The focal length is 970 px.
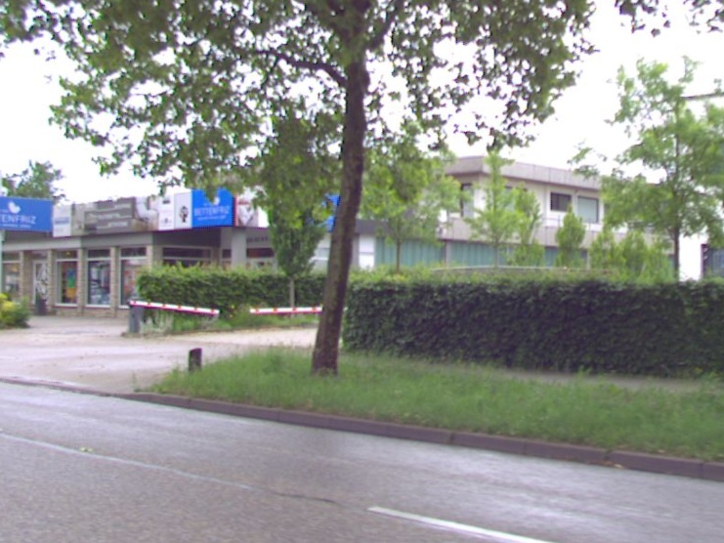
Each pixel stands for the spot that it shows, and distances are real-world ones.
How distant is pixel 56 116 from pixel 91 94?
1.00 meters

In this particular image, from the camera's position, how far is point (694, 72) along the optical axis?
1946 cm

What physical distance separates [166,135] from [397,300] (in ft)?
18.4

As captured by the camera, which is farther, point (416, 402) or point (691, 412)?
point (416, 402)

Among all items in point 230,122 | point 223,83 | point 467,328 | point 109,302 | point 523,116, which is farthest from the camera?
point 109,302

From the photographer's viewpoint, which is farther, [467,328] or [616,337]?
[467,328]

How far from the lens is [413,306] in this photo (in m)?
19.6

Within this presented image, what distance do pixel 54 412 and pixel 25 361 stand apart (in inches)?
380

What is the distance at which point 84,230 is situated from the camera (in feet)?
152

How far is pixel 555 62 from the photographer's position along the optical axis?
14.7 m

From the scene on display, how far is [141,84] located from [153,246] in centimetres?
2713

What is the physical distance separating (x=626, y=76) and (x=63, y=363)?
1337 cm

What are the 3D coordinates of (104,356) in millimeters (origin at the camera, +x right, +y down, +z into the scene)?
(-5880, 1917, 23212)

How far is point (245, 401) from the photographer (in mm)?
13725

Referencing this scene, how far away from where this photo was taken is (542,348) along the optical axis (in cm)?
1721

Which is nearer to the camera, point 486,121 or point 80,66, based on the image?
point 80,66

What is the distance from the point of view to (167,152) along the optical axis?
17.7 m

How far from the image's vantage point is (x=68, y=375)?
1941cm

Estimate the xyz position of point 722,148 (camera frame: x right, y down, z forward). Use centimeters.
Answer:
(757, -250, 1980)

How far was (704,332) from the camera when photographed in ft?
49.9

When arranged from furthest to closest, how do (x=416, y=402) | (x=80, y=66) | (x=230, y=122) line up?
(x=230, y=122) > (x=80, y=66) > (x=416, y=402)

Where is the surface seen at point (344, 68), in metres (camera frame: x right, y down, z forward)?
(-0.28, -3.48, 17.27)

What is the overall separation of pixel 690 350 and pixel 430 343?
5.57 m
